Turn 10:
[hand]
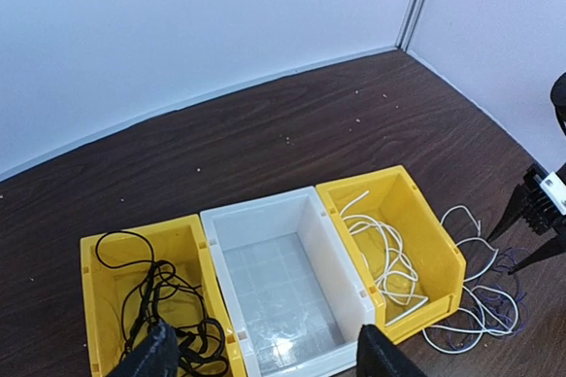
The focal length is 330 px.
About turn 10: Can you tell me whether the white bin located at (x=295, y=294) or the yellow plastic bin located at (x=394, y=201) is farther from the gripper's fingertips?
yellow plastic bin

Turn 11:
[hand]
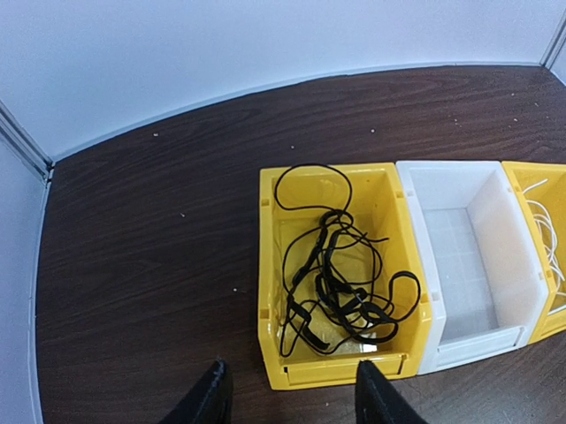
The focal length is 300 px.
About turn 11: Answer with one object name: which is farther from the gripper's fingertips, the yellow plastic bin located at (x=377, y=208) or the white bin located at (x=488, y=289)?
white bin

